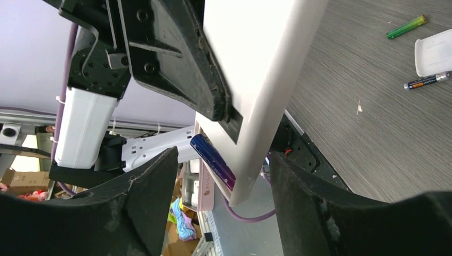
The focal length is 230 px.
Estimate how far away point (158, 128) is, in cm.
73.8
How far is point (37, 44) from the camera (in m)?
0.519
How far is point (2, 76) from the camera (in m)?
0.541
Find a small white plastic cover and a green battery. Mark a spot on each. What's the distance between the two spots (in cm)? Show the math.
Small white plastic cover: at (432, 47), depth ≈ 27.5 cm
Green battery: at (419, 21), depth ≈ 28.6 cm
Gap across the image ≈ 3.8 cm
Depth gap = 28.6 − 27.5 = 1.1 cm
Total distance = √(gap across the image² + depth gap²) = √(3.8² + 1.1²) = 4.0 cm
